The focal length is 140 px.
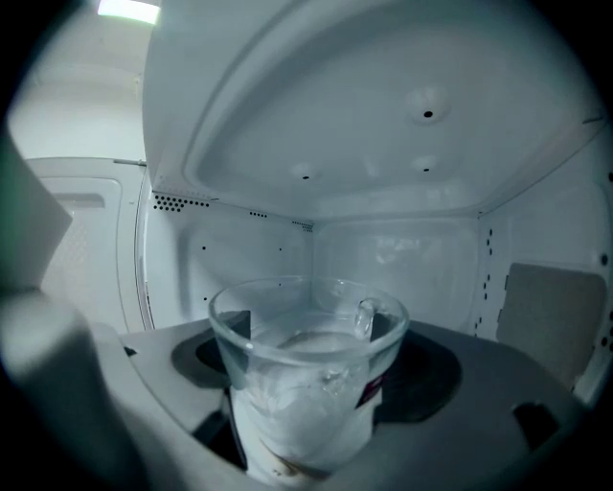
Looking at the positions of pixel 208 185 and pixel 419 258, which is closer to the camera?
pixel 208 185

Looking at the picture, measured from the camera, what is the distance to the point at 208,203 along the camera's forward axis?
14.3 centimetres

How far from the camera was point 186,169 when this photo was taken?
0.071 meters

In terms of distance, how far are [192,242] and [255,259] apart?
3.72 inches

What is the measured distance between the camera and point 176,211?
4.57 inches

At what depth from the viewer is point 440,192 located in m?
0.119

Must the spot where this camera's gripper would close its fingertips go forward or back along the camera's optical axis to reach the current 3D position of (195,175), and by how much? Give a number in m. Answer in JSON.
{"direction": "back", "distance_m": 0.022}

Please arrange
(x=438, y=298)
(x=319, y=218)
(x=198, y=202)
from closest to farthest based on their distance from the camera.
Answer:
(x=198, y=202) → (x=438, y=298) → (x=319, y=218)

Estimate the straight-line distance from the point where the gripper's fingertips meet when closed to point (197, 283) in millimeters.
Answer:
131

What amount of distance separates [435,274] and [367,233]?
0.397 feet

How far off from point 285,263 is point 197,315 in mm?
161

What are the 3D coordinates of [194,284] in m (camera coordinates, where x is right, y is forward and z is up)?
(-0.134, 0.141, -0.046)

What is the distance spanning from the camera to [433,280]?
0.165 meters

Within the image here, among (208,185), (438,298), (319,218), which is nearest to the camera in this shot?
(208,185)

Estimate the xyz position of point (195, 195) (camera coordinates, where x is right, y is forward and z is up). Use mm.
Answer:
(-114, 120, 51)

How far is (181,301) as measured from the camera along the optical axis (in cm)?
12.4

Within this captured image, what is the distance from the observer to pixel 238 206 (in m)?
0.174

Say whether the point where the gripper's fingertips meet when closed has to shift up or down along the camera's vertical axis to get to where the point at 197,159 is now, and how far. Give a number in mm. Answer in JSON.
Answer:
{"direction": "up", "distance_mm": 104}

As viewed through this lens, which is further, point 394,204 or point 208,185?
point 394,204

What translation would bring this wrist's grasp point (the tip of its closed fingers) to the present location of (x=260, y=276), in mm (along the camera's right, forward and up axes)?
(-71, 116, 3)

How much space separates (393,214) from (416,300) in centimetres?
13.2

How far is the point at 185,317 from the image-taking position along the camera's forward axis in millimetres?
124

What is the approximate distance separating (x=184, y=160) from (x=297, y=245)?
22.6cm

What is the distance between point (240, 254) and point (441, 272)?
0.925ft

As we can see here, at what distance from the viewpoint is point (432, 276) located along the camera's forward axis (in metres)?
0.166

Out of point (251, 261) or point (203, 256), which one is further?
point (251, 261)

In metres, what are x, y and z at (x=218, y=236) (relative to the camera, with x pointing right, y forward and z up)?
(-0.112, 0.163, 0.011)
